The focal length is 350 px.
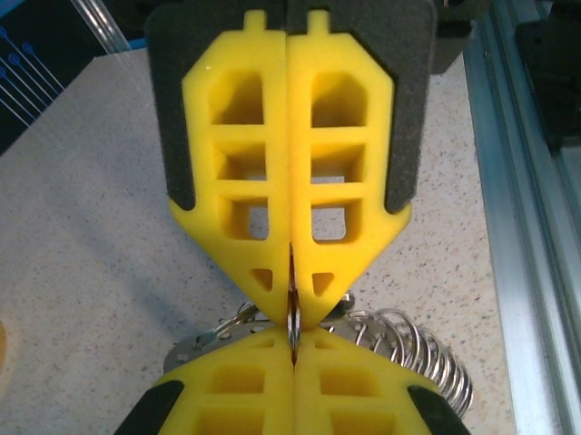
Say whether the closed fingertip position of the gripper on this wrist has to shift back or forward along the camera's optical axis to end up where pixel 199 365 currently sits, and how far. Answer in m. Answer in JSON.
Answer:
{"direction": "back", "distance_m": 0.023}

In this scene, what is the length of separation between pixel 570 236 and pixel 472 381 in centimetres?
13.2

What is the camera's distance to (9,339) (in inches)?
13.13

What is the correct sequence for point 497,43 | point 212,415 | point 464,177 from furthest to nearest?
point 497,43 > point 464,177 > point 212,415

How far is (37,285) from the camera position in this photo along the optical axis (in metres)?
0.37

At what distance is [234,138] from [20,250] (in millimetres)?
466

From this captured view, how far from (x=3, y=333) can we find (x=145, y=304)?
0.15 meters

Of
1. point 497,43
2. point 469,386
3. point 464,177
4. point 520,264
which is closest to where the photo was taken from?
point 469,386

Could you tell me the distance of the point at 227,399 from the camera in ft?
0.20

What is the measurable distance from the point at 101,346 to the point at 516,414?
30.9 cm

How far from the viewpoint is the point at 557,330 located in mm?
220

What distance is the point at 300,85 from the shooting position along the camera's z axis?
0.06 m

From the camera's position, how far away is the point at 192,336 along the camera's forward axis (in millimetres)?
281

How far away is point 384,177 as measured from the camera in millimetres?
69

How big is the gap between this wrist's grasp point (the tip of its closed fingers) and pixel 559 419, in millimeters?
196

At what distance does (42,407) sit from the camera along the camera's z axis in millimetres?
282

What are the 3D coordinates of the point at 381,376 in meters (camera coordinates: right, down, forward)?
(0.017, 0.030, 0.067)

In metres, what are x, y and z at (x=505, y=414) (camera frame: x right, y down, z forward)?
(0.123, 0.113, 0.199)

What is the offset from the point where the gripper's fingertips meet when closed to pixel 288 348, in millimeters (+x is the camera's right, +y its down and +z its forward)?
(-2, -5, -15)

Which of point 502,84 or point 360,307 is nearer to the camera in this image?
point 360,307

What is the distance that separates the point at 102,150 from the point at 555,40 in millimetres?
546

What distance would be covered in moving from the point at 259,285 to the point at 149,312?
10.58 inches

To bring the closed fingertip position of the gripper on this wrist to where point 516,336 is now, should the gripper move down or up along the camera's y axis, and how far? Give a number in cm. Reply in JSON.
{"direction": "down", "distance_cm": 4.3}

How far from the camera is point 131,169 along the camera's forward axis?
45.2cm

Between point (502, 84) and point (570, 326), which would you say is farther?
point (502, 84)

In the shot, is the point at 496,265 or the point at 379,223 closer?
the point at 379,223

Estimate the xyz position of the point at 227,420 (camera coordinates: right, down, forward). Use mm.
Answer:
(-11, 35, 61)
